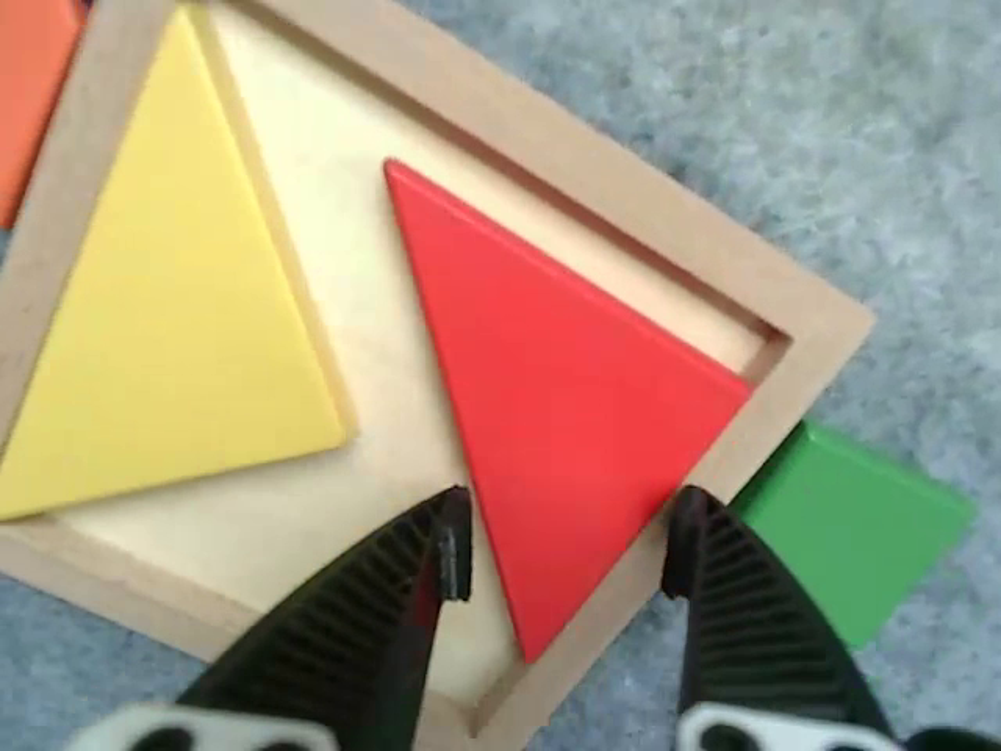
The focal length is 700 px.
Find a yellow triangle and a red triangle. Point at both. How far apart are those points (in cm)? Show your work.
Yellow triangle: at (182, 368), depth: about 11.1 cm
Red triangle: at (588, 410), depth: about 11.6 cm
Difference in the image plane: about 6.5 cm
Depth difference = 11.6 - 11.1 = 0.5 cm
Straight-line distance = sqrt(difference in the image plane^2 + depth difference^2) = sqrt(6.5^2 + 0.5^2) = 6.5 cm
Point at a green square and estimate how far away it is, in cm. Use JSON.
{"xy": [856, 523], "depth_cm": 12.1}
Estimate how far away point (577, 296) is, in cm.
10.9
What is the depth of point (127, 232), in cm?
10.4
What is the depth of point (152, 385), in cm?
11.3
